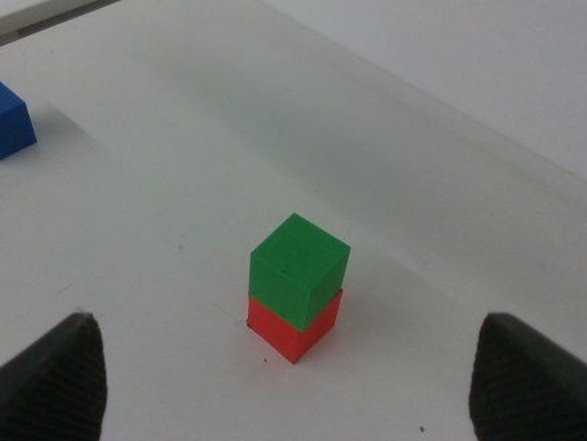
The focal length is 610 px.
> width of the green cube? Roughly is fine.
around 6 centimeters
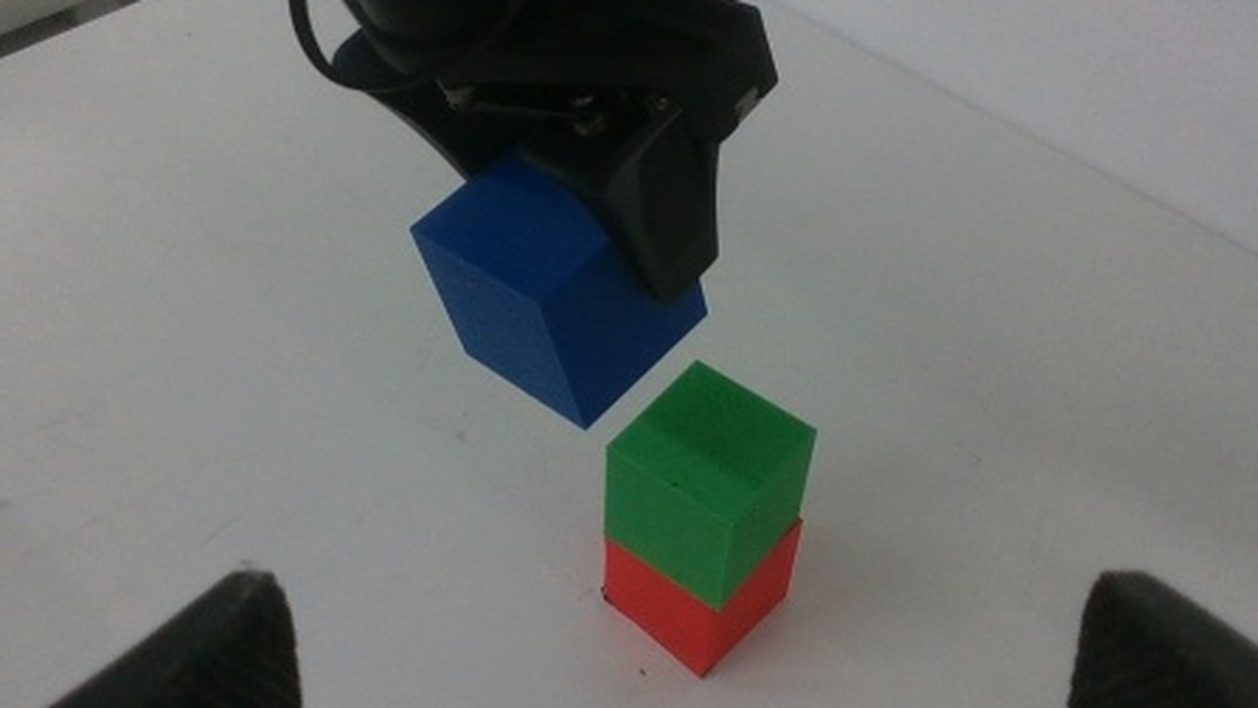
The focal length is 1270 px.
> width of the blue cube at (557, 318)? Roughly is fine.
around 7 centimeters
